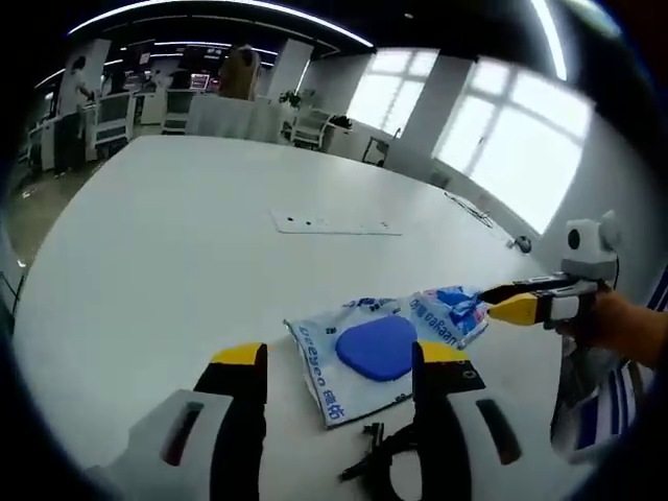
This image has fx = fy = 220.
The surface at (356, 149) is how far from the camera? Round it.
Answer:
3.26 metres
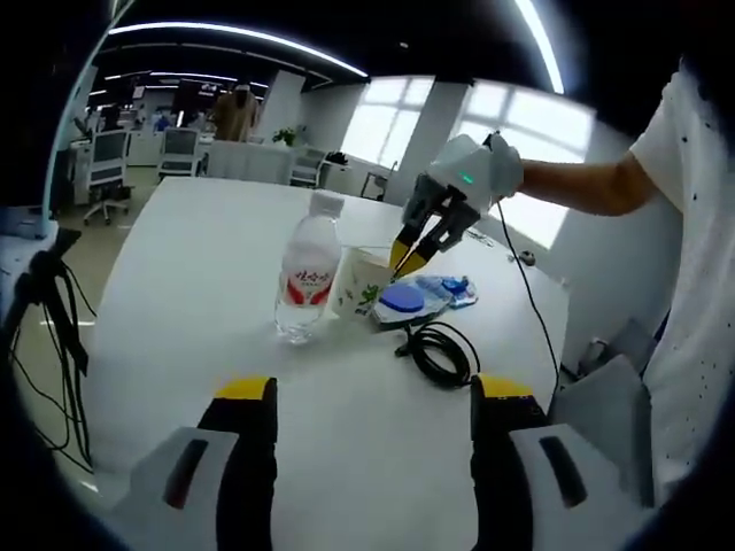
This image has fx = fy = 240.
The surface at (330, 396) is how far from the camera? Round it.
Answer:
0.23 metres
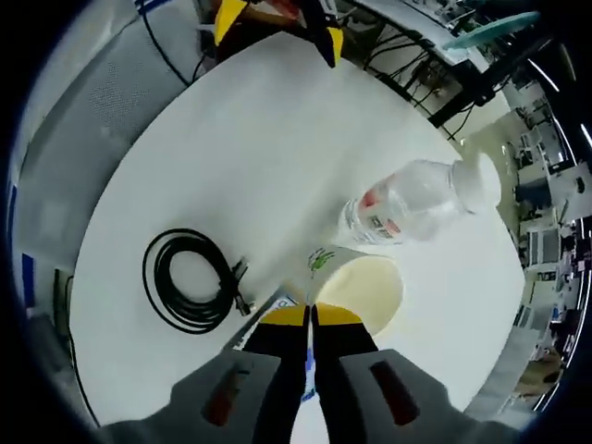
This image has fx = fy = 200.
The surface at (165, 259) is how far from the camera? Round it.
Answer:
0.17 metres
